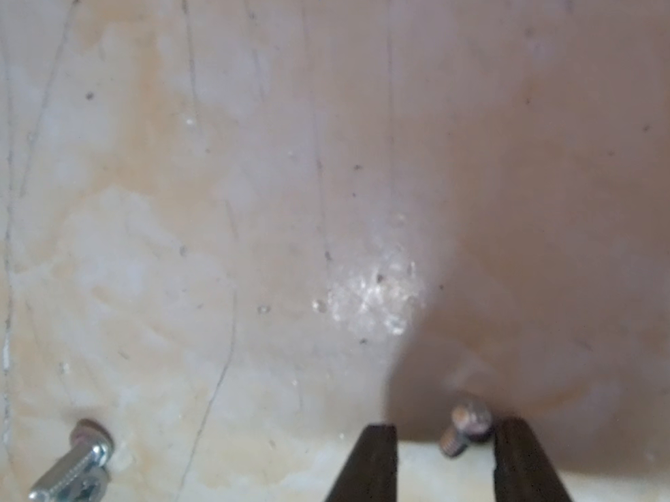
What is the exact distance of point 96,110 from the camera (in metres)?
0.103

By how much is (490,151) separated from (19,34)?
3.73 inches

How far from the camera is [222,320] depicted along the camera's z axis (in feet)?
0.370

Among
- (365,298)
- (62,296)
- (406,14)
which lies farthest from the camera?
(62,296)

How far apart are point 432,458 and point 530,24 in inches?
3.46

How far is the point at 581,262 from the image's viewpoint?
0.249 ft

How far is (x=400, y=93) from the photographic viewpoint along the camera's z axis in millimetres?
77

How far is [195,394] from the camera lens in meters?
0.126

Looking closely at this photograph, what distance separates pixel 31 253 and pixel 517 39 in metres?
0.118

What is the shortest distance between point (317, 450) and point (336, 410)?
0.013 metres

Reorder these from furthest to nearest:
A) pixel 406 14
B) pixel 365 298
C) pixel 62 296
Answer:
pixel 62 296
pixel 365 298
pixel 406 14

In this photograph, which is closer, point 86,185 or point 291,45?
point 291,45

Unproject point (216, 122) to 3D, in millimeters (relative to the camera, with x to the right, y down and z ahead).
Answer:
(-22, -23, 93)

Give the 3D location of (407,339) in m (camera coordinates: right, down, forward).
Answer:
(0.016, 0.017, 0.096)

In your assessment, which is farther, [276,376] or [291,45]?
[276,376]

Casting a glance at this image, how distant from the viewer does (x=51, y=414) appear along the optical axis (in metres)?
0.149

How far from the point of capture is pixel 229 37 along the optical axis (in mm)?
85

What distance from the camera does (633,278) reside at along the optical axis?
7.3cm

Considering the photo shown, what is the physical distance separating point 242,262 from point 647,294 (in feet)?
0.265

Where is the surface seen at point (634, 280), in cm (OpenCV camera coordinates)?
(5.3, 0.5, 7.3)

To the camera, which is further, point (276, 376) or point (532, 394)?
point (276, 376)

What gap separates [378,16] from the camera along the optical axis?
74mm

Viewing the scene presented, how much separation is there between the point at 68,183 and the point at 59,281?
0.025 m
